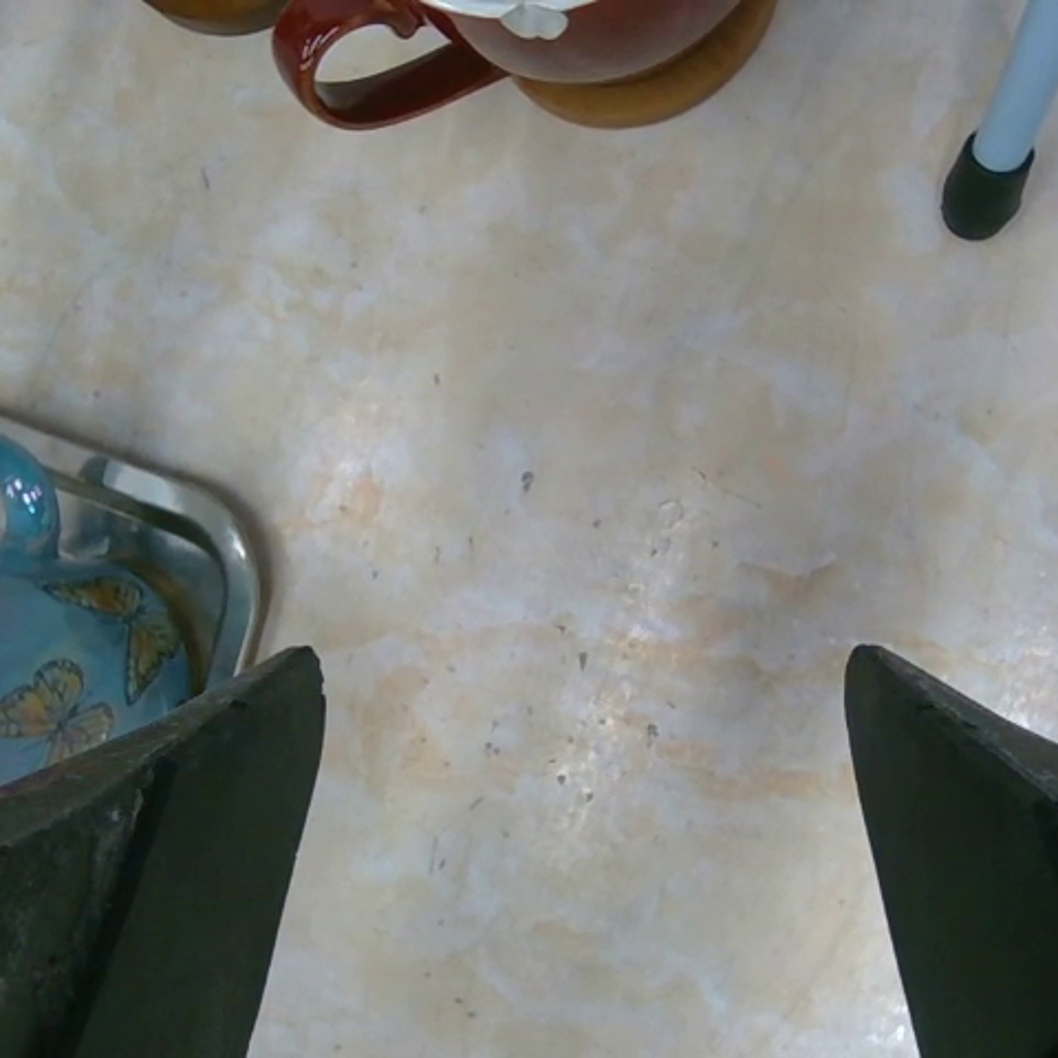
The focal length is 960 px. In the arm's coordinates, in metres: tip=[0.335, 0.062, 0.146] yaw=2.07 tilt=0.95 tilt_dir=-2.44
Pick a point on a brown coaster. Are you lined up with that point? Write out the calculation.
Brown coaster: at (624, 104)
Going straight down, the gripper lands at: (712, 628)
Error right in the image ~ -0.023 m
Error up in the image ~ 0.152 m
Image right, in the arm's axes = (cos(yaw), sin(yaw)) = (cos(2.07), sin(2.07)) = (-0.479, 0.878)
Image up, in the arm's axes = (-sin(yaw), cos(yaw)) = (-0.878, -0.479)
Move = error right * image right + error up * image up = -0.023 * (-0.479, 0.878) + 0.152 * (-0.878, -0.479) = (-0.122, -0.093) m
Target = tip + move = (0.335, 0.062) + (-0.122, -0.093) = (0.213, -0.031) m
Distance to move = sqrt((-0.122)**2 + (-0.093)**2) = 0.153 m
Lined up (within 0.02 m)? 0.153 >= 0.02, so no
